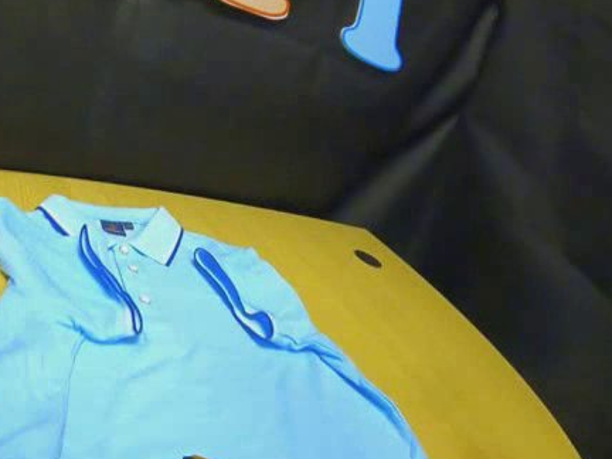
Euclidean distance the point at <431, 378> to the point at <16, 24> (centimeters): 65.4
the point at <380, 248> depth estimate (centimeters): 85.7
the point at <111, 390> or the point at <376, 344> nearer camera: point at <111, 390>
point-to-point distance the point at <386, 400>–the point at <111, 390> (centimeters): 23.7
Euclidean distance the point at <376, 344> to the point at <380, 248> (centimeters): 38.8
nearer the camera, the point at <431, 378> or the point at <386, 400>: point at <386, 400>
the point at <241, 257> depth value (centimeters): 50.0
the point at <16, 24> depth from viewpoint (centimeters): 41.0
